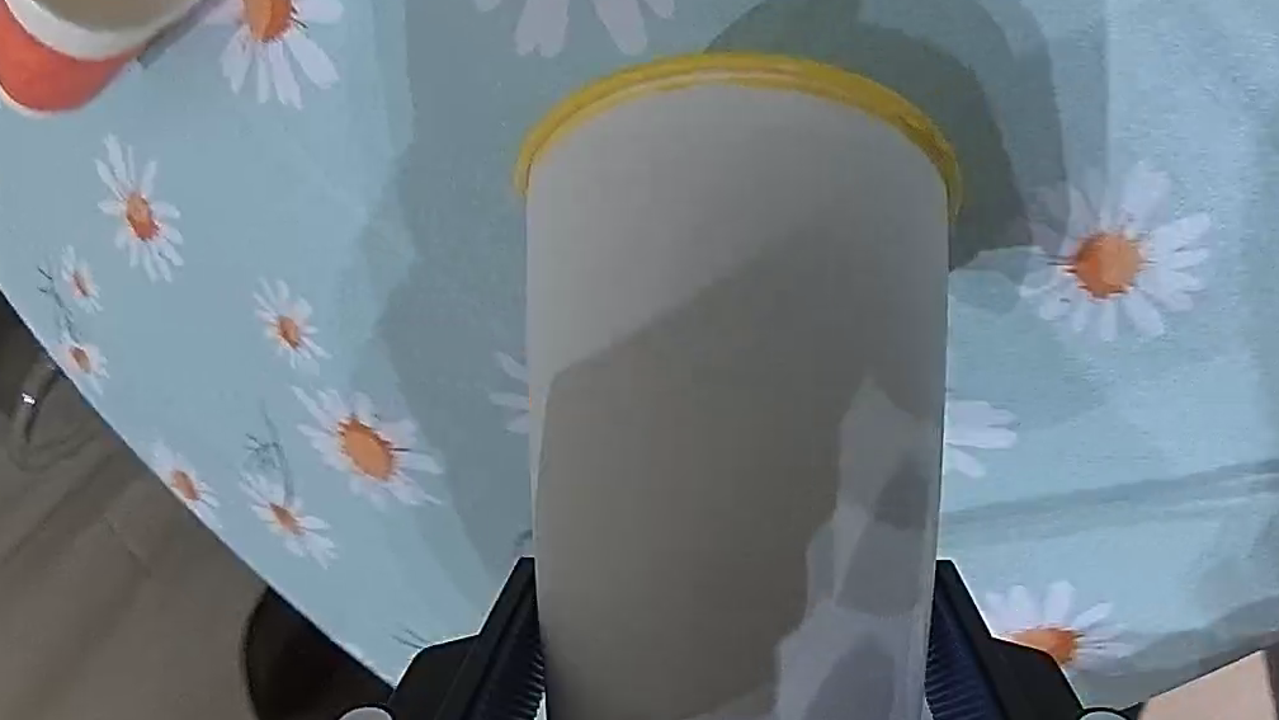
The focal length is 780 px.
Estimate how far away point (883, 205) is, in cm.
9.9
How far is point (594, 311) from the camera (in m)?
0.097
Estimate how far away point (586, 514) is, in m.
0.092
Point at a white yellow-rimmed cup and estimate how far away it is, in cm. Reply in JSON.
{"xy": [735, 221], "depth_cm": 9.2}
